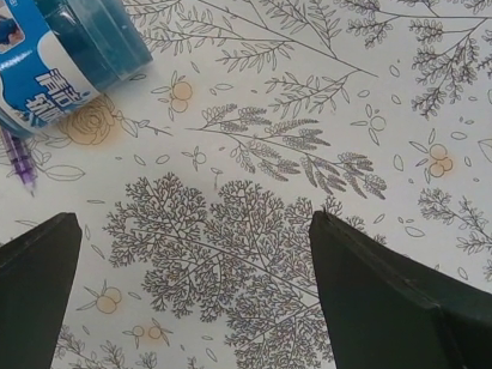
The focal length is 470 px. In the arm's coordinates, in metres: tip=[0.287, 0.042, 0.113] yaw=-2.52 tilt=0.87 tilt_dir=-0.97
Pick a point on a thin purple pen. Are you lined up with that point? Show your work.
Thin purple pen: pixel (18, 151)
Where the gripper would land if lowered vertically: (190, 196)
Gap right in the picture: about -0.089 m
Gap up in the picture: about 0.024 m
Picture right, in the arm's axes = (cos(yaw), sin(yaw)) = (cos(-2.52), sin(-2.52)) = (-0.813, -0.582)
Picture up, in the arm's axes = (-sin(yaw), cos(yaw)) = (0.582, -0.813)
Move = gap right * picture right + gap up * picture up = -0.089 * (-0.813, -0.582) + 0.024 * (0.582, -0.813) = (0.086, 0.032) m
Target = tip + move = (0.287, 0.042) + (0.086, 0.032) = (0.373, 0.074) m
Length of the move = sqrt(0.086^2 + 0.032^2) = 0.092 m
Lined up (within 0.02 m)? 0.092 >= 0.02, so no
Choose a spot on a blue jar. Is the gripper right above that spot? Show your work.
Blue jar: pixel (44, 40)
Where the gripper would land if lowered vertically: (190, 196)
Gap right in the picture: about -0.058 m
Gap up in the picture: about 0.066 m
Picture right, in the arm's axes = (cos(yaw), sin(yaw)) = (cos(-2.52), sin(-2.52)) = (-0.813, -0.582)
Picture up, in the arm's axes = (-sin(yaw), cos(yaw)) = (0.582, -0.813)
Move = gap right * picture right + gap up * picture up = -0.058 * (-0.813, -0.582) + 0.066 * (0.582, -0.813) = (0.086, -0.020) m
Target = tip + move = (0.287, 0.042) + (0.086, -0.020) = (0.373, 0.022) m
Length of the move = sqrt(0.086^2 + (-0.020)^2) = 0.088 m
Lined up (within 0.02 m)? 0.088 >= 0.02, so no
